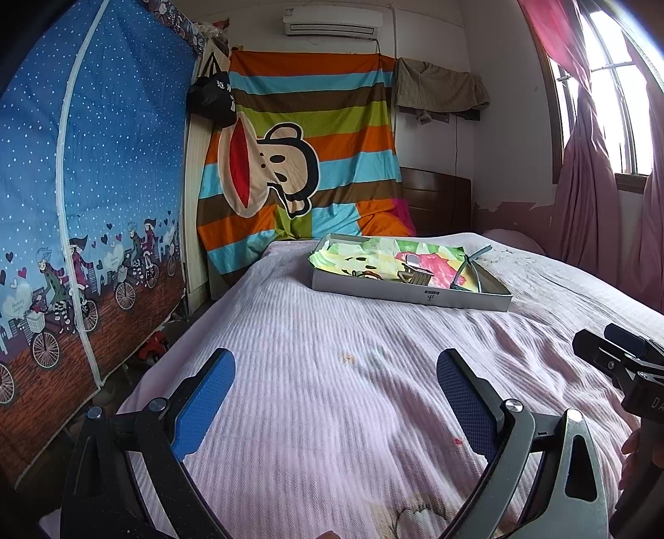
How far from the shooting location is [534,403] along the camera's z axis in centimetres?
16.9

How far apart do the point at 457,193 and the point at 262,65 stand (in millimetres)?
1754

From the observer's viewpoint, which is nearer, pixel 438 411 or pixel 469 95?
pixel 438 411

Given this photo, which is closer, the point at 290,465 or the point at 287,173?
the point at 290,465

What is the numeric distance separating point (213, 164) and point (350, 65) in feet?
4.145

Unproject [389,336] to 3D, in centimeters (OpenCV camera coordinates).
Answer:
(6.3, 6.4, 27.7)

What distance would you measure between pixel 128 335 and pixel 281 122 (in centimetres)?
151.5

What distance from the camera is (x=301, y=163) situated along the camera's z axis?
150.3cm

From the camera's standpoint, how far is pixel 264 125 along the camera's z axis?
4.592 feet

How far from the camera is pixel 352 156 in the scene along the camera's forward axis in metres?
1.536

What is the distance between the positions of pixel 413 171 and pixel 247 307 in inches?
69.59

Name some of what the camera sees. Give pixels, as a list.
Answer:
- blue fabric wardrobe [83,207]

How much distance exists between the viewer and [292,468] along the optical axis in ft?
0.366

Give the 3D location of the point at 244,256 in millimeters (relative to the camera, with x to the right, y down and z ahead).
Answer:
(-480, -122, 1318)

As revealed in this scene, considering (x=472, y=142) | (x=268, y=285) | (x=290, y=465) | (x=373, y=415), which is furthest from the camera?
(x=472, y=142)

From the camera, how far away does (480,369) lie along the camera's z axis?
0.230 metres

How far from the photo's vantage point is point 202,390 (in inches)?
3.13

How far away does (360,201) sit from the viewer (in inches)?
59.58
